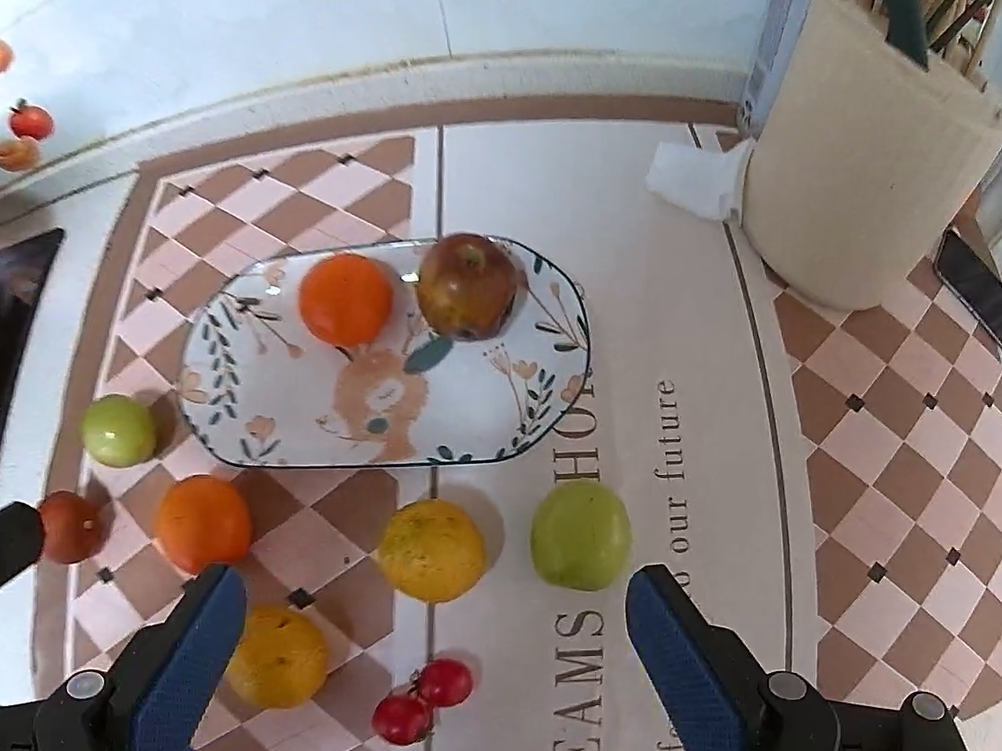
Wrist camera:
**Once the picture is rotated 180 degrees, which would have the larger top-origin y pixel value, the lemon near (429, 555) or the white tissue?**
the white tissue

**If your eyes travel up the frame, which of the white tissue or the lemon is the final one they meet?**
the white tissue

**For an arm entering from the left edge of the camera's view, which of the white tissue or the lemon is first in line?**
the lemon

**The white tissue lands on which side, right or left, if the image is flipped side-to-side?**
left

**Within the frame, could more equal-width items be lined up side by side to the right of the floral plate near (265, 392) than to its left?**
yes

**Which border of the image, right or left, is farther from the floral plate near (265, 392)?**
right

